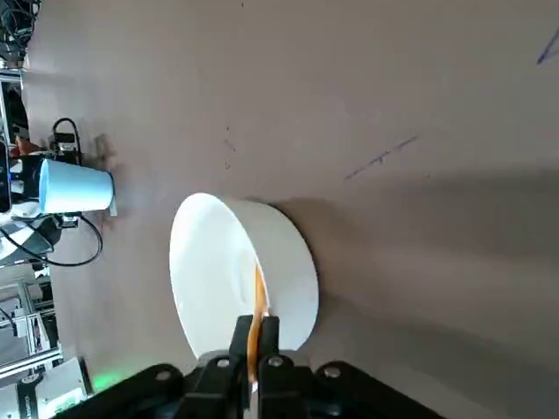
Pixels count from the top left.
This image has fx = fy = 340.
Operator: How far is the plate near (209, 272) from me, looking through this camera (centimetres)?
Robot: 24.9 centimetres.
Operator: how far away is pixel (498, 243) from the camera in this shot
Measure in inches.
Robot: 5.0 inches.
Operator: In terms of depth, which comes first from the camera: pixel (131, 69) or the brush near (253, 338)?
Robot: The brush near (253, 338).
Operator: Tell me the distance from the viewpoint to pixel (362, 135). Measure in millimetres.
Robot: 167 millimetres.
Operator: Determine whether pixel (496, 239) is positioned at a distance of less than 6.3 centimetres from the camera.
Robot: No.
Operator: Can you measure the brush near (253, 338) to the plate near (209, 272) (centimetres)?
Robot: 12.7 centimetres.
